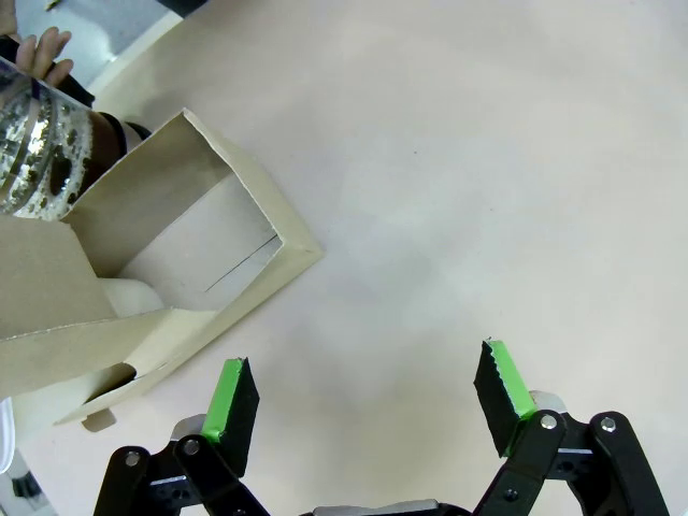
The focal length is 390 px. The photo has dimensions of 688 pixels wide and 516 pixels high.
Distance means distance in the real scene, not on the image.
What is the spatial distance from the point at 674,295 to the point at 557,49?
20.0 centimetres

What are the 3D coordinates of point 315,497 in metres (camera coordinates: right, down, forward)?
(-0.019, 0.161, 0.235)

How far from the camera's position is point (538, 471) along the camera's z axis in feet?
0.230

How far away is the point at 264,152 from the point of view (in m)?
0.255

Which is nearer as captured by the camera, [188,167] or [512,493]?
[512,493]

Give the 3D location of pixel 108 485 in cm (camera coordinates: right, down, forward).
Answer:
(-5.9, 5.5, 7.3)

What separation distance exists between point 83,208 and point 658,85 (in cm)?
41.5

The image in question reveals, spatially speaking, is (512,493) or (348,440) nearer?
(512,493)

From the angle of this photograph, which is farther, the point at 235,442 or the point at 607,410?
the point at 607,410

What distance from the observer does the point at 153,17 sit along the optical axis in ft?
4.388

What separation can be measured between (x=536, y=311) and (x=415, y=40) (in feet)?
0.669

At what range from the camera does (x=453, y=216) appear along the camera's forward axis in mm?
235

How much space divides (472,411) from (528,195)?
0.467 feet

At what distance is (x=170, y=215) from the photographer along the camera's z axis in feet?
0.831

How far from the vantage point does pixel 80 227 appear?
0.189 metres

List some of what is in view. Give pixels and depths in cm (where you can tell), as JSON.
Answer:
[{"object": "brown cardboard carrier", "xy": [204, 231], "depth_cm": 25.7}, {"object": "clear jug", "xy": [43, 161]}]

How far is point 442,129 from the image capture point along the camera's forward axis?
23.9 cm

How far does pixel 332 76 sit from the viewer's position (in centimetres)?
25.2
